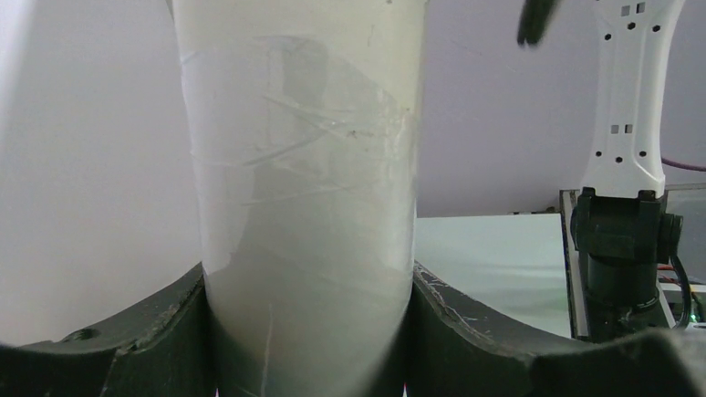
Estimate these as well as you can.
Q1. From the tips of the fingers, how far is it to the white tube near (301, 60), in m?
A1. That's about 0.087 m.

